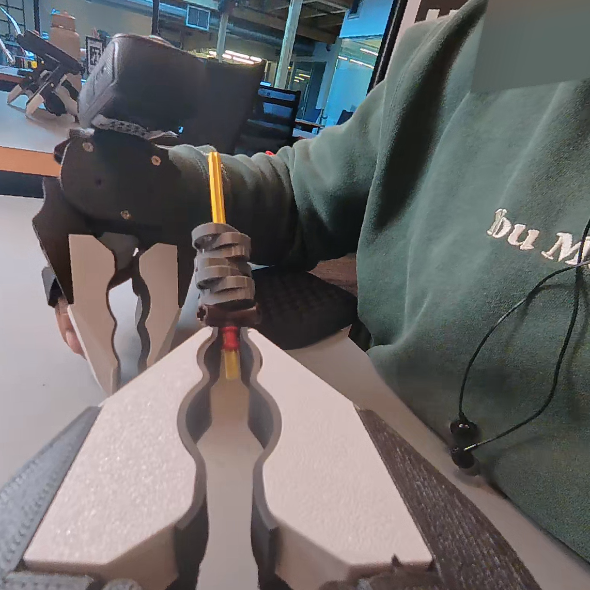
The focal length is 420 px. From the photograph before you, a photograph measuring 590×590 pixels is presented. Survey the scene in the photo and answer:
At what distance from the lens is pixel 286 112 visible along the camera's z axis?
3779 millimetres

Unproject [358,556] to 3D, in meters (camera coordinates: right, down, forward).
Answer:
(0.010, 0.041, 0.061)

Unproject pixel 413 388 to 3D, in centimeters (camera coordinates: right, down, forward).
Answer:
(8.8, 7.5, 33.0)

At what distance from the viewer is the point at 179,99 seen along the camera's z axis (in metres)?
0.201

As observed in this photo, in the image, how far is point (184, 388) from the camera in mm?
96

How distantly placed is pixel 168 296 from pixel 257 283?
0.684ft

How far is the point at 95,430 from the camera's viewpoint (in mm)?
80

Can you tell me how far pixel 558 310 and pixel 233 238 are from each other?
201mm

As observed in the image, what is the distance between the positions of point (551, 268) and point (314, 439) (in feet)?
0.762

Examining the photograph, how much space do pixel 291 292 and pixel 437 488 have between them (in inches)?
15.12

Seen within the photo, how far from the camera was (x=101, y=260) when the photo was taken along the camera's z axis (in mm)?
237

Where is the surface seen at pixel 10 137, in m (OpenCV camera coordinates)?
(-0.460, -0.248, 0.661)

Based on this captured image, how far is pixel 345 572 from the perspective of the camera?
0.193 feet

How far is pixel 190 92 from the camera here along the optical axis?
0.202 meters

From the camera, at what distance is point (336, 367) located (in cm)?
37.0

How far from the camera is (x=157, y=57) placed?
0.626 ft
